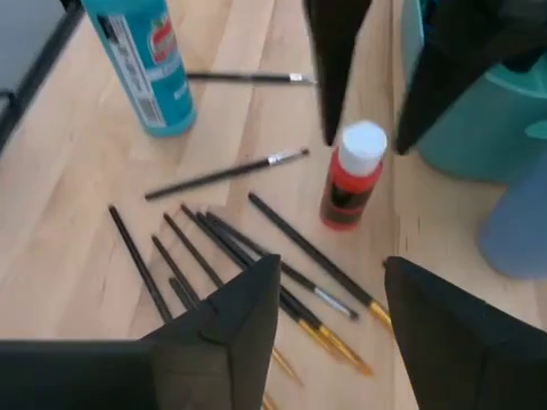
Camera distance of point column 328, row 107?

0.160 m

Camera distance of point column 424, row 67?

0.169 m

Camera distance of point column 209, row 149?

0.330 m

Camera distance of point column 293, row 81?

0.366 m

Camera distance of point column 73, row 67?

0.377 m

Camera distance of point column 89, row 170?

0.321 m

